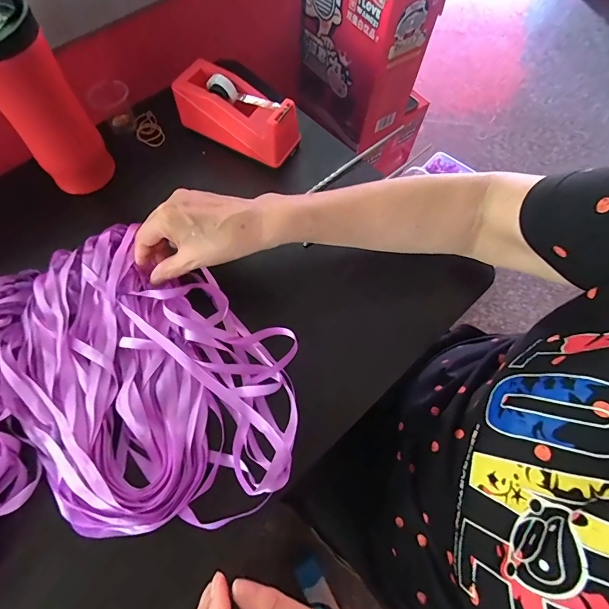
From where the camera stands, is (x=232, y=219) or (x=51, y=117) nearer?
(x=232, y=219)

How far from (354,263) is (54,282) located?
33.9 cm

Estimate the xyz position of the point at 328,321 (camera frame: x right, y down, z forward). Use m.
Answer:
(0.032, 0.023, 0.533)

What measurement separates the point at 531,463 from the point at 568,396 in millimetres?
53

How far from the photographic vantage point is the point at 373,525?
0.48m

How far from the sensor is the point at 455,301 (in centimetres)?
46.4

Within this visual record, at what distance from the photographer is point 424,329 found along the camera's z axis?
0.49 metres

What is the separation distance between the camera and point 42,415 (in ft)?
1.09

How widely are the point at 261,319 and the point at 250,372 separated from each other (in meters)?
0.18

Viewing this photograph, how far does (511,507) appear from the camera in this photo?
0.27 meters

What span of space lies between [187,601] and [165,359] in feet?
2.38

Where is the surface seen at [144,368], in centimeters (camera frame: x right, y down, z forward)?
(-14.9, 5.8, 35.1)

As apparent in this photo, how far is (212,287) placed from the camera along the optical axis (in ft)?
1.29

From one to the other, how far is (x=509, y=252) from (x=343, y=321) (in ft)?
0.77

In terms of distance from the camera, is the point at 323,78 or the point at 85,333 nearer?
the point at 85,333

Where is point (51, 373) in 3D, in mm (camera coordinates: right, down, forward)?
(-231, 62, 342)

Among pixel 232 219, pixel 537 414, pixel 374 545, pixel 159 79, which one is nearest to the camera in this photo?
pixel 537 414

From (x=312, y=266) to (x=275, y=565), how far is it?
31.52 inches

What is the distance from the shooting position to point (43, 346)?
1.150 ft

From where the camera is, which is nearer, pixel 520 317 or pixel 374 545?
pixel 374 545

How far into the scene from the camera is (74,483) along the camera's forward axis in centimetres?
30.5

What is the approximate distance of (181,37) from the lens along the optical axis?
0.71 m

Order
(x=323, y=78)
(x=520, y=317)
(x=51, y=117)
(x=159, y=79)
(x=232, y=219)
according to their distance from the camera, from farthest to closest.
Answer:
(x=520, y=317) → (x=159, y=79) → (x=323, y=78) → (x=51, y=117) → (x=232, y=219)
